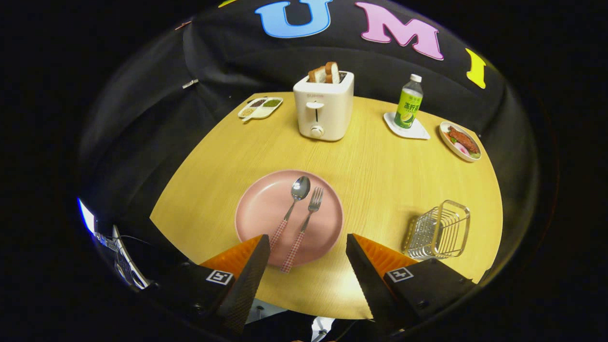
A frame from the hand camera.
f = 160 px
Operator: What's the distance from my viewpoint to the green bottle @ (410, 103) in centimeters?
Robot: Estimated at 32.2 cm.
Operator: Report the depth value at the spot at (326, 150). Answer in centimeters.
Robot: The depth is 39.6 cm.
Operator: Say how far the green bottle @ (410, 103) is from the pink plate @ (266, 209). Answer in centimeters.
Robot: Looks like 47.5 cm.
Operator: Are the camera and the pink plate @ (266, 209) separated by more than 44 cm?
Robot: No
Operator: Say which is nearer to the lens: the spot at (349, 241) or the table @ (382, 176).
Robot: The spot at (349, 241), I think.
